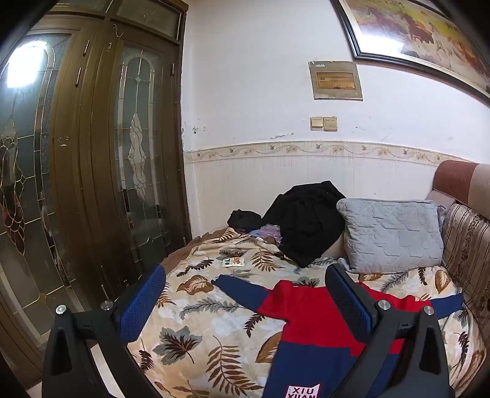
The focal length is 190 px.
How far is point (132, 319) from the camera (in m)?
0.064
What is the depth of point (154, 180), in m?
1.166
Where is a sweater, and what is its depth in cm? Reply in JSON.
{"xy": [317, 351], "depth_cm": 35.6}
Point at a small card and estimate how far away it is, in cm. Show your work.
Location: (232, 261)
Endpoints: (222, 262), (244, 261)
Apparent span = √((244 − 222)² + (262 − 261)²) = 22 px
Real span ≈ 10.2 cm
Distance from the camera = focal length × real span ÷ apparent span = 190 × 10.2 ÷ 22 = 88.1 cm
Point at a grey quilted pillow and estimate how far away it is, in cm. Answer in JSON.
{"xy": [390, 237], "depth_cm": 64.1}
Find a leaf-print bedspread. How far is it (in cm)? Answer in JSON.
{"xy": [199, 344], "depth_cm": 40.4}
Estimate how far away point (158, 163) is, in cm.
118.8
